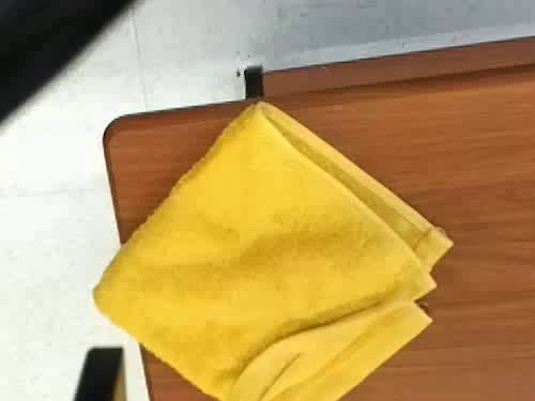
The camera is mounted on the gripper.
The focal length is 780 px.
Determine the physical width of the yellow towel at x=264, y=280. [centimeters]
16.9
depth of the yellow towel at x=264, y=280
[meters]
0.485
